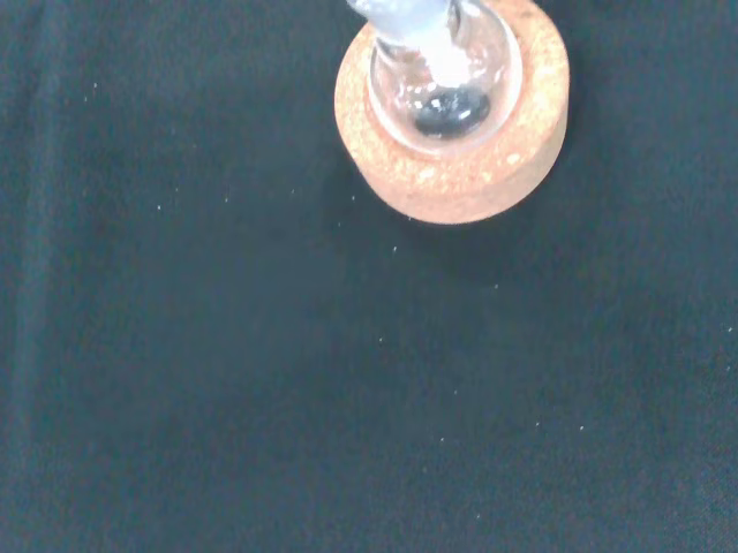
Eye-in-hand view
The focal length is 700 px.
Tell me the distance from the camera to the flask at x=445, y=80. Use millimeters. Close to 212mm.
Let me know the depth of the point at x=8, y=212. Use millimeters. Depth: 299mm.
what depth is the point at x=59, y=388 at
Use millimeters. It's roughly 271mm from the lens.
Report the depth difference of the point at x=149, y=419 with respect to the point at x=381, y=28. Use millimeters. By about 73mm.
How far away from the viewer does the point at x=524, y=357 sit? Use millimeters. Somewhere near 232mm.
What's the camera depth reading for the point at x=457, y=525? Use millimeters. The point at x=457, y=525 sits about 223mm away.
